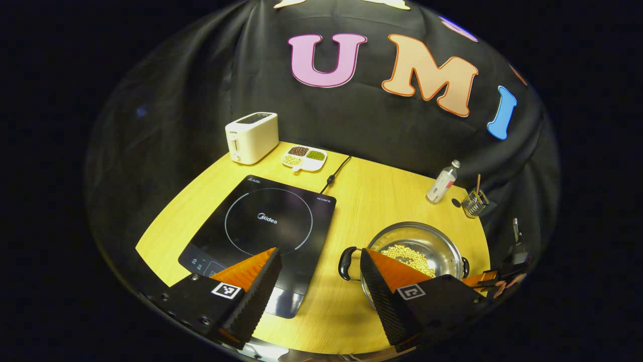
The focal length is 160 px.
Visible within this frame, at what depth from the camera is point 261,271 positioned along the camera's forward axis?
9.8 cm

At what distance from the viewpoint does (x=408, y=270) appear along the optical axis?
0.095 meters

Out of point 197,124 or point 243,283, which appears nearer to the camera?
point 243,283

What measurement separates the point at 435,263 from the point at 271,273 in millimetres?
390

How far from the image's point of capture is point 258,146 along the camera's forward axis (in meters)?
0.522

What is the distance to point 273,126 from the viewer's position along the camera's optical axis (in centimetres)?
55.4

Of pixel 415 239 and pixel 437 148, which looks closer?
pixel 415 239

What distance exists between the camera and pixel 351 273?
11.53 inches

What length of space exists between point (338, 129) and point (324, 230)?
1.420 ft

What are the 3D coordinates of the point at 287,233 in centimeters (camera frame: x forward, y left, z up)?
(31.3, 7.4, -11.0)

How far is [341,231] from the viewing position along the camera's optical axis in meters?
0.378

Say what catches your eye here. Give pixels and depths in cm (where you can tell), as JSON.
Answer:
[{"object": "black induction cooktop", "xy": [261, 221], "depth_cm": 32.3}, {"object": "small bottle", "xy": [442, 181], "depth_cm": 40.9}, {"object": "cable", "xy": [330, 181]}, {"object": "white toaster", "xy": [251, 137], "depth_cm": 46.2}, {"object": "yellow table", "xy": [382, 201], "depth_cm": 46.4}, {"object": "steel pot", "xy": [420, 236], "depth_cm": 32.4}]

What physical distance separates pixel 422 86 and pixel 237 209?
26.50 inches

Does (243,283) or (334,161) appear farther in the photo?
(334,161)

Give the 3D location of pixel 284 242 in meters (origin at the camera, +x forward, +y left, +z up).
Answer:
(0.296, 0.076, -0.128)

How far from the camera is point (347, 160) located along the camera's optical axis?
61.6 centimetres

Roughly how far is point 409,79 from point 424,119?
0.556 feet

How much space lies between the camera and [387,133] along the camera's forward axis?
524 millimetres
